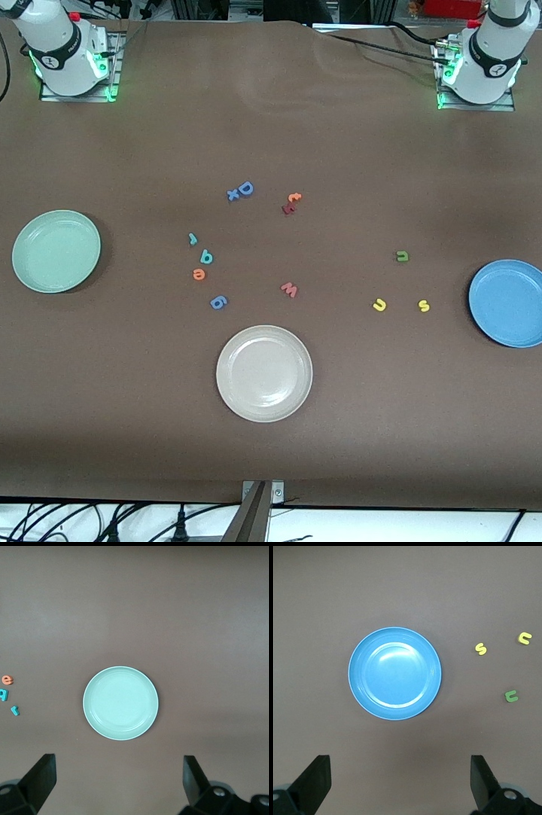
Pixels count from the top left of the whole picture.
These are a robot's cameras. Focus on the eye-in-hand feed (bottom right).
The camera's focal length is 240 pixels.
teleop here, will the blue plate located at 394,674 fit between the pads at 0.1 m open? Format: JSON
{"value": false}
